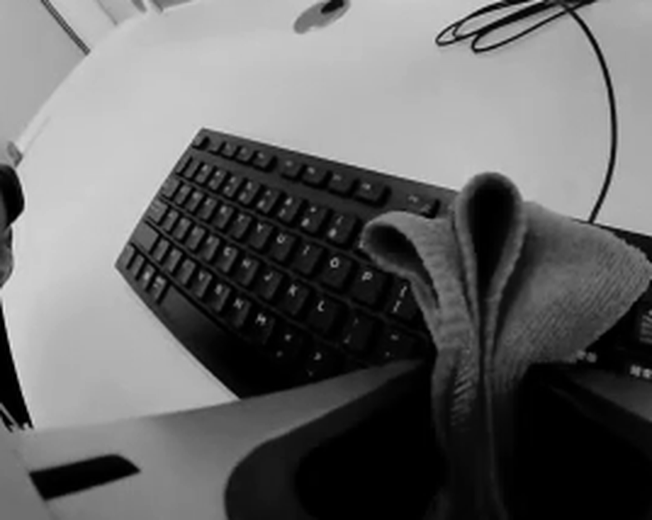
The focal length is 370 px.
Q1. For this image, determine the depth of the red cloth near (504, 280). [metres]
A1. 0.087

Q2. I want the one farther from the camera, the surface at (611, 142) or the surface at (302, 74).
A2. surface at (302, 74)

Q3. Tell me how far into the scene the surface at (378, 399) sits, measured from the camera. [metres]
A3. 0.086

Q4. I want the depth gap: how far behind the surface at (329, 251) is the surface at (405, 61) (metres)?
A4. 0.068

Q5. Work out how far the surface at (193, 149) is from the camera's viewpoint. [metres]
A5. 0.301

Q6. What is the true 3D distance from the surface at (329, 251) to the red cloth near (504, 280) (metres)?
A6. 0.105

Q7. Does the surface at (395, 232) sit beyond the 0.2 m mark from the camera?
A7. No.

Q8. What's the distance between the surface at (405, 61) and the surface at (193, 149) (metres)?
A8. 0.181

